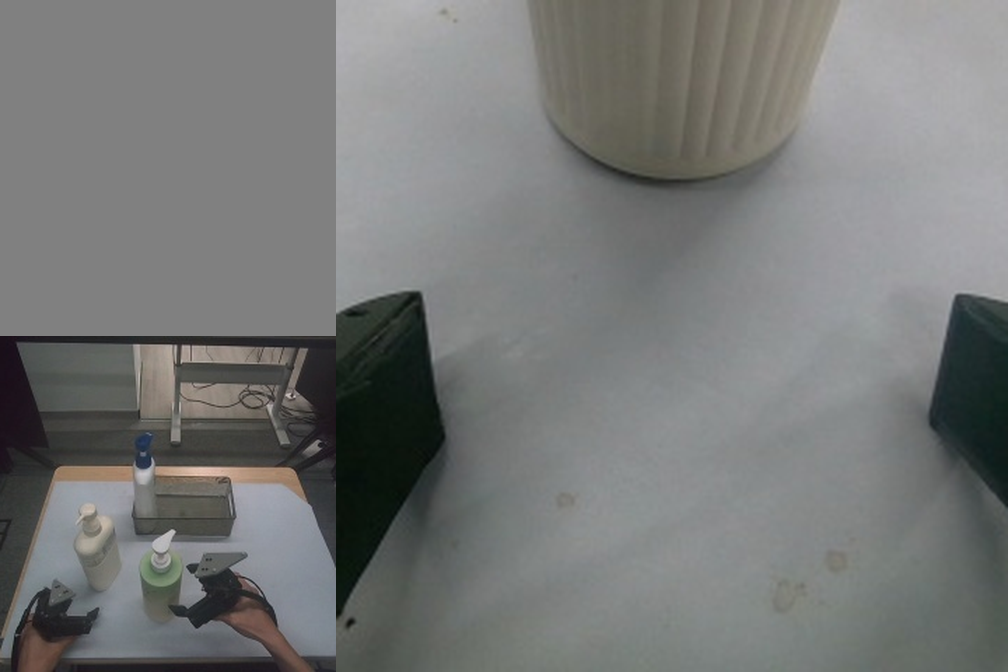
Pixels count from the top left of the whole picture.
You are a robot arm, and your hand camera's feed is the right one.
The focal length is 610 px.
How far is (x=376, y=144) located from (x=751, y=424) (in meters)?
0.094

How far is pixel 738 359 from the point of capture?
0.108 m

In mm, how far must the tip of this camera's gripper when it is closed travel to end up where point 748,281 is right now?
15

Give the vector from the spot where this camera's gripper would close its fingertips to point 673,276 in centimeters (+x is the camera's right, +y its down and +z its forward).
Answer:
(-0.5, -1.3, 0.2)

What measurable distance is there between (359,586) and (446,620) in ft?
0.047

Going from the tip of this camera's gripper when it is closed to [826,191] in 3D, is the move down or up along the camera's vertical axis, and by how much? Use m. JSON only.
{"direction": "up", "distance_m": 0.031}

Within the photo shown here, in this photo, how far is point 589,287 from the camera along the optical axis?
0.112 meters

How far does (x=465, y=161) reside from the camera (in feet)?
0.400

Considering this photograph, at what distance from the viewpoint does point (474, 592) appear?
3.55 inches

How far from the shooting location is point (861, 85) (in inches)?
5.35

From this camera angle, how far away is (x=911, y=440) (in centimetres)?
10.4

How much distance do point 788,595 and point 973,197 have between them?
0.284 ft

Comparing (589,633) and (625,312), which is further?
(625,312)

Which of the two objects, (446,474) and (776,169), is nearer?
(446,474)

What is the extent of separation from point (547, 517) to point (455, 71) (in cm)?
9.8

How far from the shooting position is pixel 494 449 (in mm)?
99

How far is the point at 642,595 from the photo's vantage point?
92 millimetres

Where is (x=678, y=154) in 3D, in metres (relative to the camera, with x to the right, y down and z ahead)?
(0.001, -0.034, 0.115)

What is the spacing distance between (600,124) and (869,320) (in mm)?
62

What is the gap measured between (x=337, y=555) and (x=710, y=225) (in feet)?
0.274

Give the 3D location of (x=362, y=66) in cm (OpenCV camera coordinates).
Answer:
(-6.8, -6.0, 13.1)

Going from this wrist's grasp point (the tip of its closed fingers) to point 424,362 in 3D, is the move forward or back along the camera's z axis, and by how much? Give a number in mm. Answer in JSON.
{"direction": "back", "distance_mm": 26}

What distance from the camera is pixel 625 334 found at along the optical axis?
0.357ft

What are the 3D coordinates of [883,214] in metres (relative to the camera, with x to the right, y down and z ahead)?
(0.042, -0.024, 0.122)

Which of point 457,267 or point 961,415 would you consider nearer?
point 961,415
